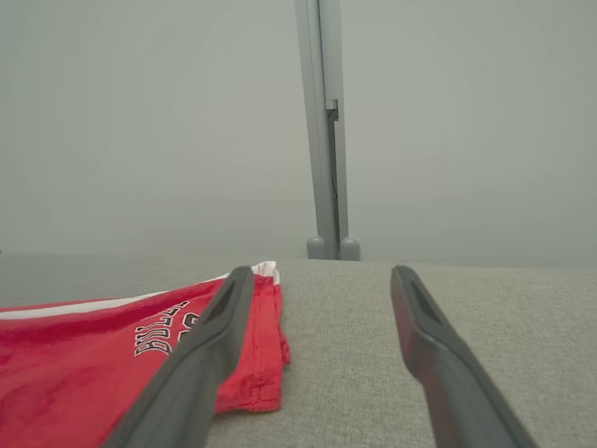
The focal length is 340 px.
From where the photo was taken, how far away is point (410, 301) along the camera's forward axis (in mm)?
87

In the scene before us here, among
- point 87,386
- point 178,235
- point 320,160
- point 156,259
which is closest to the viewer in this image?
point 87,386

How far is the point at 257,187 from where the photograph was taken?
703 mm

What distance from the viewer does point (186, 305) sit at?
25.5 centimetres

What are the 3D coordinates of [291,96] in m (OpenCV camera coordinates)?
(-0.011, -0.222, 0.612)

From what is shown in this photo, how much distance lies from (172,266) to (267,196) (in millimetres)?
334

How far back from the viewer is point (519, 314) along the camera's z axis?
0.834ft

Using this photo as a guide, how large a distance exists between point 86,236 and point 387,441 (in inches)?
36.82

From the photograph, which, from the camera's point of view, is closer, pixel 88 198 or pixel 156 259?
pixel 156 259

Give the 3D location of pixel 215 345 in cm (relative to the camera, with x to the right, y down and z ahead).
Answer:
(-1.9, 2.7, 7.6)

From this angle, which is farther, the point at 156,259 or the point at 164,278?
the point at 156,259

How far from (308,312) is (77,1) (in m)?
0.726

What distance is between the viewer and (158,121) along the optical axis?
70.2 cm

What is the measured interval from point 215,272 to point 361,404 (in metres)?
0.226

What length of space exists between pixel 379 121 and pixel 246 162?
26.7cm

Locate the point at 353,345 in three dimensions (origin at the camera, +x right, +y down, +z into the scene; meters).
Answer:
(0.039, 0.088, 0.238)

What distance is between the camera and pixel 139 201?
2.623 ft

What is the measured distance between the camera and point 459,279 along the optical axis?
0.314 metres

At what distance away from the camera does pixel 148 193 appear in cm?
78.3

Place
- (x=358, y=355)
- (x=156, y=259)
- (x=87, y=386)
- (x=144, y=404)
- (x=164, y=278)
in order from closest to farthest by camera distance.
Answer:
(x=144, y=404) → (x=87, y=386) → (x=358, y=355) → (x=164, y=278) → (x=156, y=259)

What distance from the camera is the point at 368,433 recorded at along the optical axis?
0.577 feet

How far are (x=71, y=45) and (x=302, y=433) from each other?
80.8 cm

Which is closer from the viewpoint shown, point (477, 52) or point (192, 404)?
point (192, 404)
